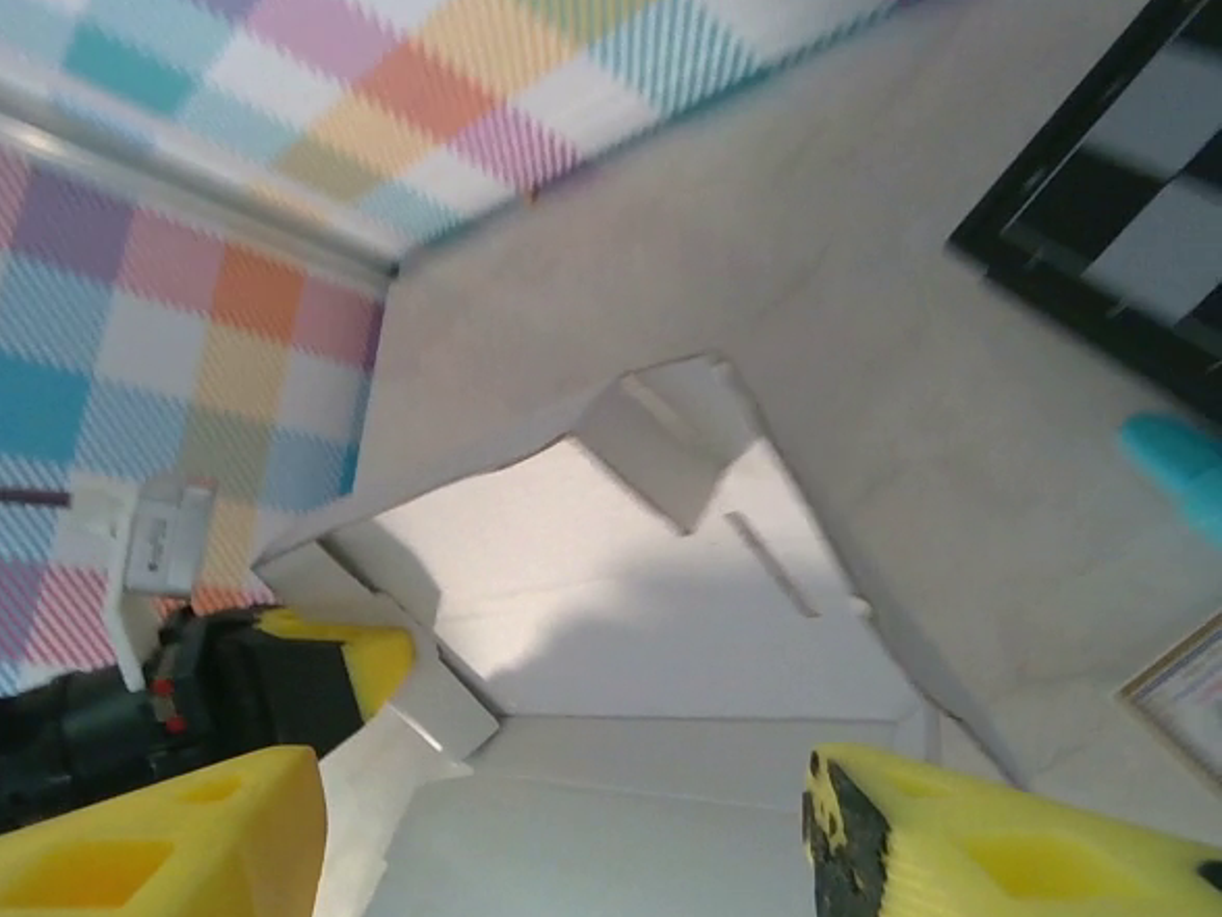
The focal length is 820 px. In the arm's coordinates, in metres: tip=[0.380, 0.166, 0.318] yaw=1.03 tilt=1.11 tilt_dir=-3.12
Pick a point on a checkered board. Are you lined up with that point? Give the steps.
Checkered board: pixel (1100, 227)
Spot straight below the gripper: (1198, 804)
Offset right in the image ≈ 0.033 m (as if seen from straight overhead; perspective puts the point's pixel left of the landing spot)
Offset up in the image ≈ 0.205 m
Image right, in the arm's axes = (cos(yaw), sin(yaw)) = (cos(1.03), sin(1.03)) = (0.515, 0.857)
Image up, in the arm's axes = (-sin(yaw), cos(yaw)) = (-0.857, 0.515)
Move = offset right * image right + offset up * image up = 0.033 * (0.515, 0.857) + 0.205 * (-0.857, 0.515) = (-0.159, 0.134) m
Goal = tip + move = (0.380, 0.166) + (-0.159, 0.134) = (0.221, 0.300) m
Distance to move = sqrt((-0.159)^2 + 0.134^2) = 0.208 m
Lined up (within 0.02 m)? 0.208 >= 0.02, so no
